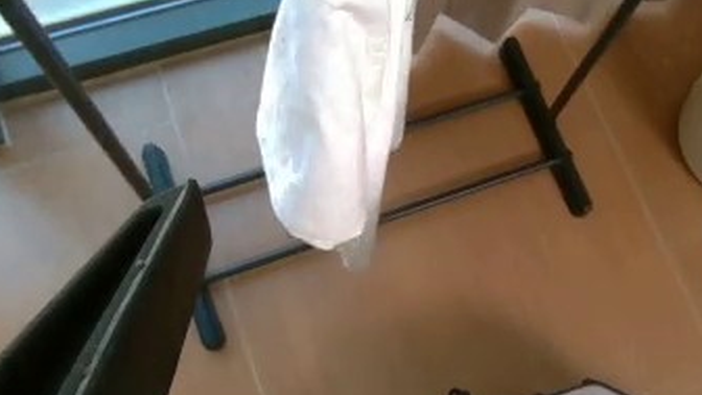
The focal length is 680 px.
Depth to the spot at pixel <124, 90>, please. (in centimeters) 139.5
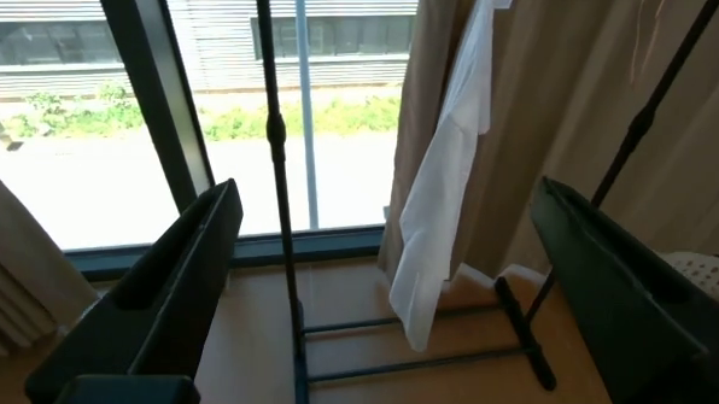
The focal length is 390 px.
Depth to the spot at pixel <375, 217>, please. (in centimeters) 172.4
